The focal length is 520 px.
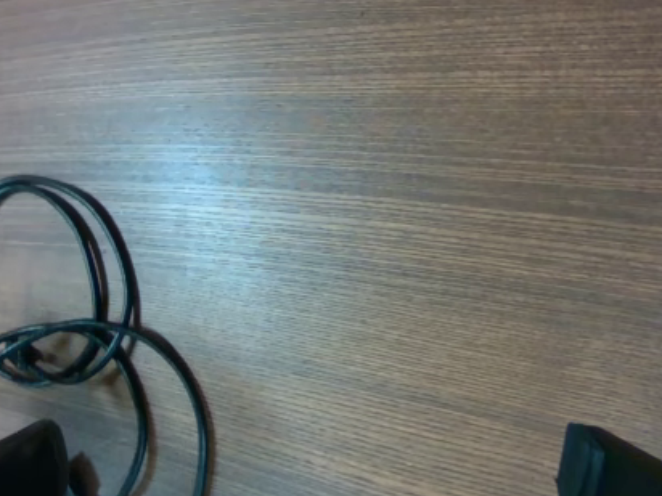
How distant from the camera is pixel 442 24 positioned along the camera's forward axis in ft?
0.88

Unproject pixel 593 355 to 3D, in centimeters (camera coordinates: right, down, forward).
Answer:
(11.7, 4.8, 23.3)

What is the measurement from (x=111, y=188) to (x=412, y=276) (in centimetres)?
20.7

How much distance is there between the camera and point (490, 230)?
253 mm

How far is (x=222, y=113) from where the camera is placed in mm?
313

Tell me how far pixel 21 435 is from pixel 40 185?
1.086ft

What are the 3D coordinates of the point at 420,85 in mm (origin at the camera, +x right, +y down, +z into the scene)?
(46, -83, 270)

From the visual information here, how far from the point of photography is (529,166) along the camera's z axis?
0.25 m

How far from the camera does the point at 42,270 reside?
0.36 meters

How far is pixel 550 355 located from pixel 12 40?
1.387ft

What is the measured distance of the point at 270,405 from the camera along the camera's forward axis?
0.29 metres

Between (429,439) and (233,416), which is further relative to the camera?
(233,416)

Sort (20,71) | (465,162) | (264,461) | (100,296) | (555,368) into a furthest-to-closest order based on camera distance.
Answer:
(20,71)
(100,296)
(264,461)
(465,162)
(555,368)

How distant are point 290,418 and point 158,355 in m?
0.10

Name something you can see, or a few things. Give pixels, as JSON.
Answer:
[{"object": "cables", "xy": [119, 333]}]

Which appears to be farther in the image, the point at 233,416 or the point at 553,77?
the point at 233,416

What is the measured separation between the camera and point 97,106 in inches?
13.77

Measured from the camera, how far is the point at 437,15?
269mm
